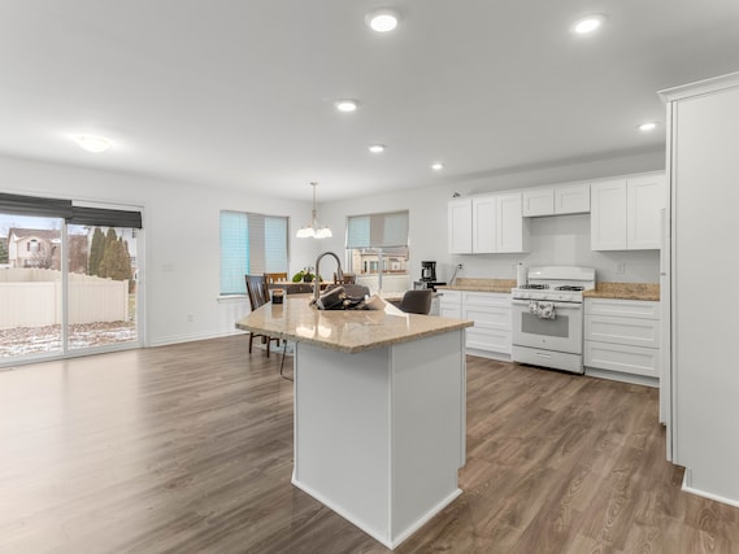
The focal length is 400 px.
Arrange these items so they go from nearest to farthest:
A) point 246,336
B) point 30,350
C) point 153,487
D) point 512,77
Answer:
point 153,487
point 512,77
point 30,350
point 246,336

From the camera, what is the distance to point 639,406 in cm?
360

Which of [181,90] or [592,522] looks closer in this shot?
[592,522]

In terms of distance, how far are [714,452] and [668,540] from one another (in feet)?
2.16

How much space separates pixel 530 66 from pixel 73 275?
5772 millimetres

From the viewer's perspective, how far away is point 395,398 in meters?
1.75

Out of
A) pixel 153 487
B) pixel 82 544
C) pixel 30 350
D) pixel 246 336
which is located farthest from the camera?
pixel 246 336

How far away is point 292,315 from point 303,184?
4.46 m

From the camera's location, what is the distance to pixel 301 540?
1794 mm

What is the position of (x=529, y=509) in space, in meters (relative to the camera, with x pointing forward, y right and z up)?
(2.08, 0.81, -1.18)

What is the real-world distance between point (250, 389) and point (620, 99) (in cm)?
404

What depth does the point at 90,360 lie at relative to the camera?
5065 mm

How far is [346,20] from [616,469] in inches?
118

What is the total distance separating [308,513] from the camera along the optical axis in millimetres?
1995

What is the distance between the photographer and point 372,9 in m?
2.00

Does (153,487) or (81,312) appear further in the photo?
(81,312)

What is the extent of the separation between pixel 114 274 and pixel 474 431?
17.3 feet

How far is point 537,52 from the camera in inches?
96.7

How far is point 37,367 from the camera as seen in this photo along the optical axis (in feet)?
15.3

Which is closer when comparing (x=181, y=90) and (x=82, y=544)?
(x=82, y=544)

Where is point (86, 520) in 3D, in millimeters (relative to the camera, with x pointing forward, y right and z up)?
(1881, -1361, -1173)

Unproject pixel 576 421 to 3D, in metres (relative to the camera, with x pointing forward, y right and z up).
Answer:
(3.26, 1.63, -1.14)

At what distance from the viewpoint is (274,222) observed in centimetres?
766
